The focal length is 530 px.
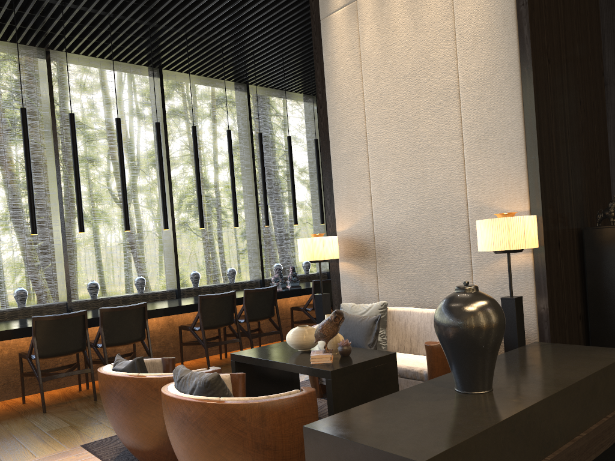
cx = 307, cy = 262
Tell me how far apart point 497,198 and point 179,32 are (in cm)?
457

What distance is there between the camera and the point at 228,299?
5.84 metres

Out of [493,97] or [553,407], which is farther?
[493,97]

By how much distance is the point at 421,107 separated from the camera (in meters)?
4.27

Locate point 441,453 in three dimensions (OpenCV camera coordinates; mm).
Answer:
(435, 621, 1724)

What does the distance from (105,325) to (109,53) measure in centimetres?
382

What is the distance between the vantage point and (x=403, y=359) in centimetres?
392

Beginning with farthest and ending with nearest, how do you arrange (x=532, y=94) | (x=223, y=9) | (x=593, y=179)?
(x=223, y=9) > (x=593, y=179) > (x=532, y=94)

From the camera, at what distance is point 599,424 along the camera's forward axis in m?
2.51

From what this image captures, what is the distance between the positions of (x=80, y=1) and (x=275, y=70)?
3.17 meters

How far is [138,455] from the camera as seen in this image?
122 inches

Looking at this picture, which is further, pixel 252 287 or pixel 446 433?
pixel 252 287

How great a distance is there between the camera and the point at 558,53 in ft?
12.5

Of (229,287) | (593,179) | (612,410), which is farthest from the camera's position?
(229,287)

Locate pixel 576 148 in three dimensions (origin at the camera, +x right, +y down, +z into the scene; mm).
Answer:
(2013, -848, 3974)

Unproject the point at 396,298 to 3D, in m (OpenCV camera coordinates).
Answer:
(0.77, 0.31, 4.61)

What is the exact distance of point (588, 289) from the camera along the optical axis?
3.88 meters

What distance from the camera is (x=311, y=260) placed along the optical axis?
476 centimetres

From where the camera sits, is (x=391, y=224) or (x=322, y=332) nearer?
(x=322, y=332)

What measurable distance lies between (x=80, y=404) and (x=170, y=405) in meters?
2.76

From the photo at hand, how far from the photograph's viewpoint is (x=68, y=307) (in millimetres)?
6629

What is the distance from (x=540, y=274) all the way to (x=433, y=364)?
993 mm

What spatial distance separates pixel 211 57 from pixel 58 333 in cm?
439
